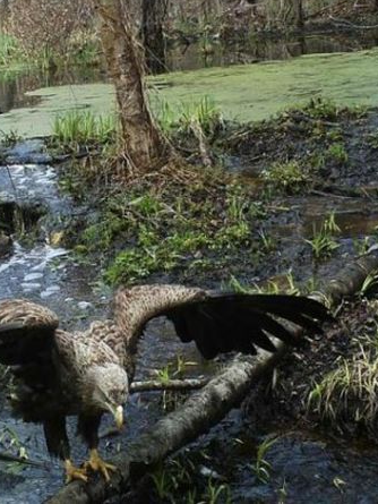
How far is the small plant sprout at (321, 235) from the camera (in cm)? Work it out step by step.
Opposite edges: (333, 212), (315, 258)
Actual span ≈ 27.9 cm
Apparent span = sqrt((333 - 315)^2 + (258 - 212)^2) = 49 px
Focal length ≈ 910 px
Depth = focal length * actual span / apparent span = 910 * 27.9 / 49 = 518.1 cm
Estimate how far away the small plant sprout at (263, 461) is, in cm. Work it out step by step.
Opposite edges: (271, 436), (262, 482)
Actual span ≈ 16.1 cm
Apparent span = sqrt((271 - 262)^2 + (482 - 436)^2) = 47 px
Depth = focal length * actual span / apparent span = 910 * 16.1 / 47 = 311.7 cm
